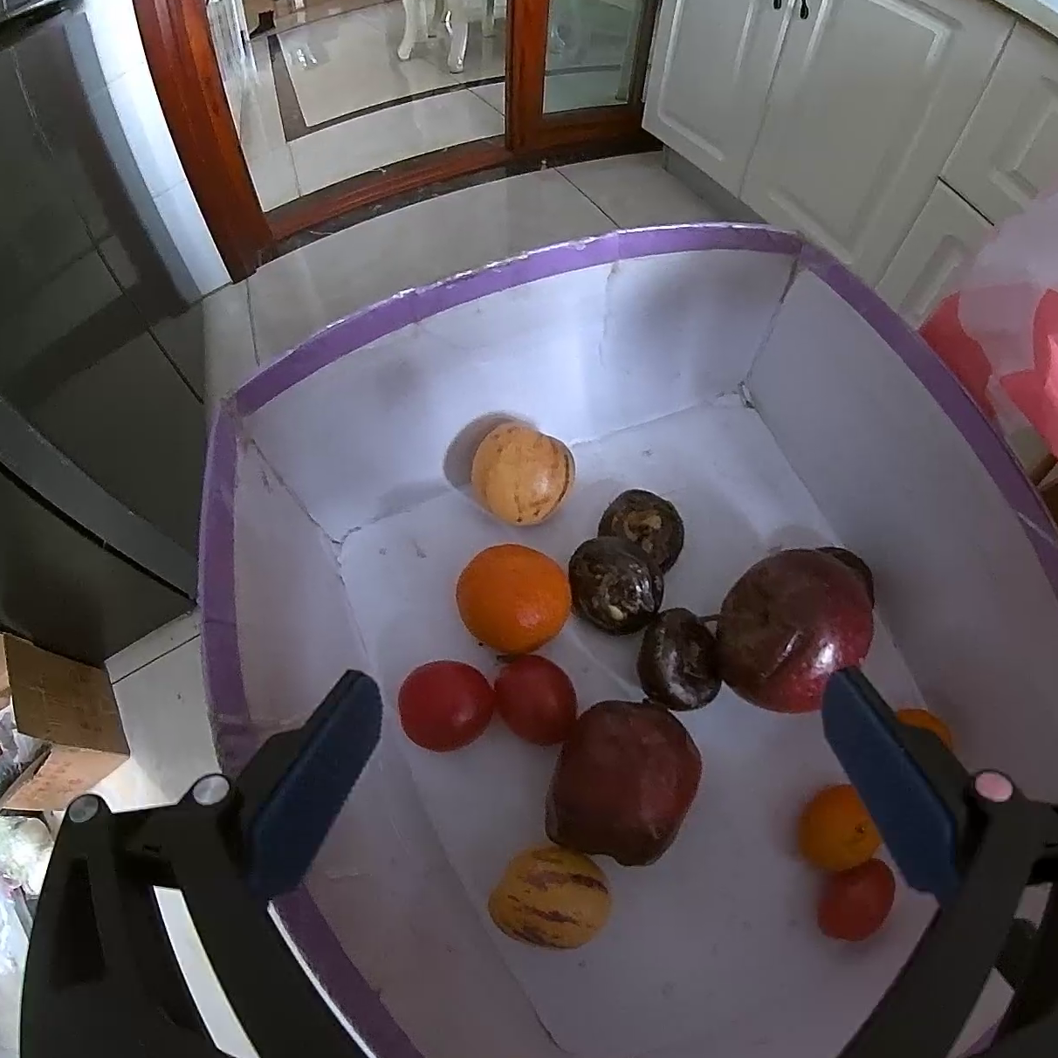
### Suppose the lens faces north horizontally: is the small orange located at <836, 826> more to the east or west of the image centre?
east

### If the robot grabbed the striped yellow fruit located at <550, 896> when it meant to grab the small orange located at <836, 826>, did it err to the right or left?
left

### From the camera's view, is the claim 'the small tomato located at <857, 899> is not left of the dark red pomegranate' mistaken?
no

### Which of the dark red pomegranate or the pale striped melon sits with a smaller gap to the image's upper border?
the pale striped melon

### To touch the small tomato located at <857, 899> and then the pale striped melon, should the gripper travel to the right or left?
left

